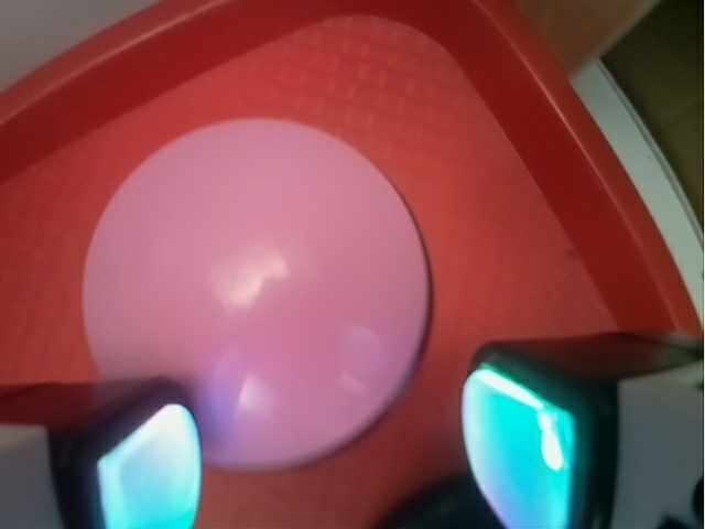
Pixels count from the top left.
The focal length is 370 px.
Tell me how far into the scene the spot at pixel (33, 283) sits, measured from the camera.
10.2 cm
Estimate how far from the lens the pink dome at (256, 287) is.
7.2 cm
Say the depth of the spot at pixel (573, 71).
10.3 cm
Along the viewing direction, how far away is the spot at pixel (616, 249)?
10.4 cm
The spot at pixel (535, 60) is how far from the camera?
10.3 cm
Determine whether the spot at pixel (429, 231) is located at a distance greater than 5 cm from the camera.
yes
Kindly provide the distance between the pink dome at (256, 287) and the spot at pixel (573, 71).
11.3 cm
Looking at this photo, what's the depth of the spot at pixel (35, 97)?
9.7 cm
